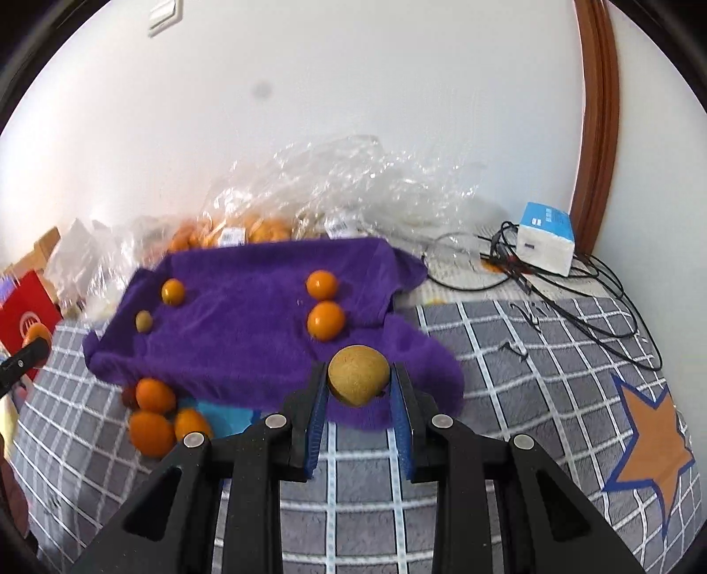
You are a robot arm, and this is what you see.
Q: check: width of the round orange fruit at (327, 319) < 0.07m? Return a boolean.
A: True
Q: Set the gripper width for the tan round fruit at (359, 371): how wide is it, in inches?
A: 1.0in
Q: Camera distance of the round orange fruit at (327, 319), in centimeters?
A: 23.3cm
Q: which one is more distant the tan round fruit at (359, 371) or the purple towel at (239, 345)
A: The purple towel
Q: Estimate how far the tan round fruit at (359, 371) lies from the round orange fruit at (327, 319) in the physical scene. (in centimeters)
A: 12.9cm
